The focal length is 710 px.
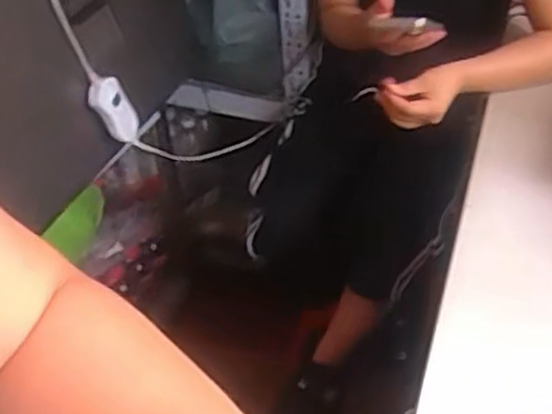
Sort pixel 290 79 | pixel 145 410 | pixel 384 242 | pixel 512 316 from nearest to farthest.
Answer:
pixel 145 410 → pixel 512 316 → pixel 384 242 → pixel 290 79

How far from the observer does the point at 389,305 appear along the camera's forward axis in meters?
1.165

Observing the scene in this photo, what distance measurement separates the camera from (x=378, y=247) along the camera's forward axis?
1.272 meters

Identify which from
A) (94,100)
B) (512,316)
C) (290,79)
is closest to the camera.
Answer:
(512,316)

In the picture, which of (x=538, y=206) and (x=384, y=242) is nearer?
(x=538, y=206)

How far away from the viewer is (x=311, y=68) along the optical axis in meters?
1.396

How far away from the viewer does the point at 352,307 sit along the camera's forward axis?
1.190 metres

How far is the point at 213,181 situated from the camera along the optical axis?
1617mm

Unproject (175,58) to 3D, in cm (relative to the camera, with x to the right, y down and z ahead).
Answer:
(-19.3, -29.9, 147.7)

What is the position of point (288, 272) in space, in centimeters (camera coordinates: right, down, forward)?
(2.8, 12.3, 137.8)

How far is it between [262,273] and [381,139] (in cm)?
35.3

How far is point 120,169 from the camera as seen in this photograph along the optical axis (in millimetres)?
1769

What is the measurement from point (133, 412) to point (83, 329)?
2.19 inches

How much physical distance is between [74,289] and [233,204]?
49.24 inches

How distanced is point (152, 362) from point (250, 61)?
1.134 meters

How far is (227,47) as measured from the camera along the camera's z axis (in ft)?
4.599

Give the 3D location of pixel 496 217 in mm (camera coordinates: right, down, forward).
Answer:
(266, 14, 828)

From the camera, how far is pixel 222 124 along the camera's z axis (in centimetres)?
176.7

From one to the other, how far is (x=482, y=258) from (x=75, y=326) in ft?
1.839

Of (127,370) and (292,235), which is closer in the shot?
(127,370)

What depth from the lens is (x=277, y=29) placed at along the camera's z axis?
4.427ft

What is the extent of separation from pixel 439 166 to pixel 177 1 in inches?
23.47

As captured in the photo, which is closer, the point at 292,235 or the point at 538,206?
the point at 538,206
